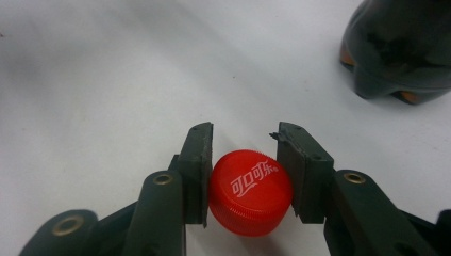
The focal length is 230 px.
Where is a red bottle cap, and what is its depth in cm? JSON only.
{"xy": [250, 192], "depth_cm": 7.6}
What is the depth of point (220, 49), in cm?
15.5
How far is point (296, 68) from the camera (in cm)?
14.3
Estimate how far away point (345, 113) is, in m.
0.126
